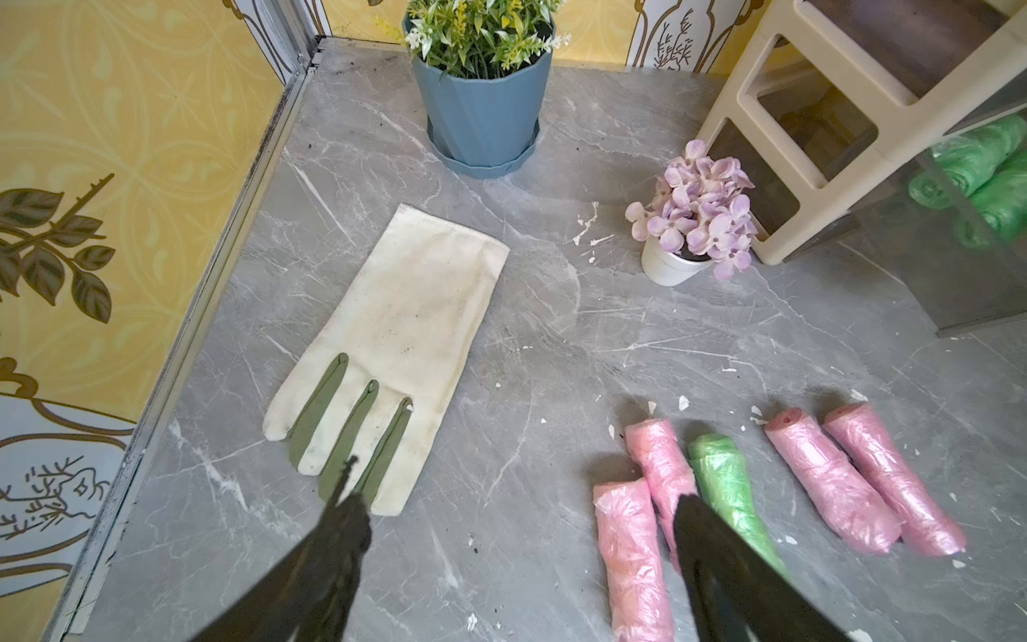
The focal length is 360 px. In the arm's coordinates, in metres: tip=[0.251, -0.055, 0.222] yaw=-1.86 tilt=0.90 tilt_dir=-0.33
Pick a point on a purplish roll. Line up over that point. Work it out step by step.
Purplish roll: pixel (853, 509)
Spot straight below the gripper: (503, 497)
Gap right in the picture ≈ 0.265 m
Gap up in the picture ≈ -0.010 m
Picture right, in the arm's axes = (cos(yaw), sin(yaw)) = (cos(-1.86), sin(-1.86)) = (-0.285, -0.958)
Picture up, in the arm's axes = (-sin(yaw), cos(yaw)) = (0.958, -0.285)
Move = gap right * picture right + gap up * picture up = 0.265 * (-0.285, -0.958) + (-0.010) * (0.958, -0.285) = (-0.085, -0.251) m
Goal = tip + move = (0.251, -0.055) + (-0.085, -0.251) = (0.166, -0.306) m
Length of the move = sqrt((-0.085)^2 + (-0.251)^2) = 0.265 m
Lined up before the move (within 0.02 m)? 0.265 >= 0.02, so no
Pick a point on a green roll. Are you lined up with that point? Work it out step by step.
Green roll: pixel (714, 458)
Spot straight below the gripper: (503, 497)
Gap right in the picture ≈ 0.163 m
Gap up in the picture ≈ 0.024 m
Picture right, in the arm's axes = (cos(yaw), sin(yaw)) = (cos(-1.86), sin(-1.86)) = (-0.285, -0.958)
Picture up, in the arm's axes = (-sin(yaw), cos(yaw)) = (0.958, -0.285)
Move = gap right * picture right + gap up * picture up = 0.163 * (-0.285, -0.958) + 0.024 * (0.958, -0.285) = (-0.023, -0.163) m
Goal = tip + move = (0.251, -0.055) + (-0.023, -0.163) = (0.228, -0.218) m
Length of the move = sqrt((-0.023)^2 + (-0.163)^2) = 0.165 m
Lined up (within 0.02 m)? 0.165 >= 0.02, so no
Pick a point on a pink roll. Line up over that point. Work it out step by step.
Pink roll: pixel (640, 603)
Spot straight below the gripper: (503, 497)
Gap right in the picture ≈ 0.091 m
Gap up in the picture ≈ -0.060 m
Picture right, in the arm's axes = (cos(yaw), sin(yaw)) = (cos(-1.86), sin(-1.86)) = (-0.285, -0.958)
Picture up, in the arm's axes = (-sin(yaw), cos(yaw)) = (0.958, -0.285)
Move = gap right * picture right + gap up * picture up = 0.091 * (-0.285, -0.958) + (-0.060) * (0.958, -0.285) = (-0.083, -0.070) m
Goal = tip + move = (0.251, -0.055) + (-0.083, -0.070) = (0.168, -0.125) m
Length of the move = sqrt((-0.083)^2 + (-0.070)^2) = 0.109 m
Lined up before the move (within 0.02 m)? 0.109 >= 0.02, so no
